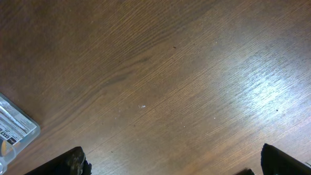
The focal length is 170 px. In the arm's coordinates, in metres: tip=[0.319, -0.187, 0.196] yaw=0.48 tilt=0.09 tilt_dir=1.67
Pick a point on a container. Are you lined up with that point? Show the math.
Container: pixel (15, 129)
Where the gripper would land: (163, 74)
Offset right in the picture: about -0.239 m
Offset up in the picture: about -0.081 m
Picture right, in the arm's axes = (cos(yaw), sin(yaw)) = (cos(0.48), sin(0.48)) = (0.887, 0.462)
Picture up, in the arm's axes = (-sin(yaw), cos(yaw)) = (-0.462, 0.887)
Move = offset right * picture right + offset up * picture up = -0.239 * (0.887, 0.462) + (-0.081) * (-0.462, 0.887) = (-0.175, -0.182) m
Goal = tip + move = (0.319, -0.187) + (-0.175, -0.182) = (0.144, -0.369) m
Length of the move = sqrt((-0.175)^2 + (-0.182)^2) = 0.252 m
Lined up (within 0.02 m)? 0.252 >= 0.02, so no
